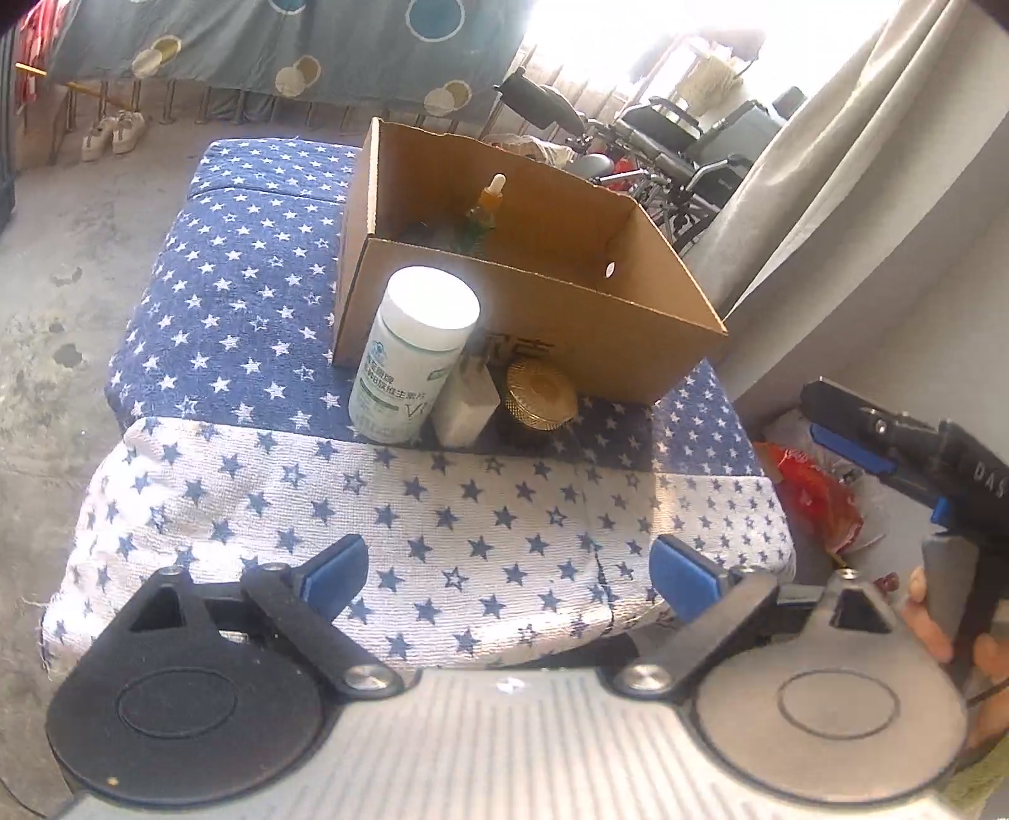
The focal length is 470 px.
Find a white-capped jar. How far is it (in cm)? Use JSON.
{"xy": [429, 311], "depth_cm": 23.6}
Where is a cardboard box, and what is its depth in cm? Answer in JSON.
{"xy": [629, 331], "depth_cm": 34.6}
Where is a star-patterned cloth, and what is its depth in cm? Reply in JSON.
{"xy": [506, 553], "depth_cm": 30.2}
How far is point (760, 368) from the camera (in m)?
1.258
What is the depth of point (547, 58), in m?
1.490
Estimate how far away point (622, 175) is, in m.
1.215
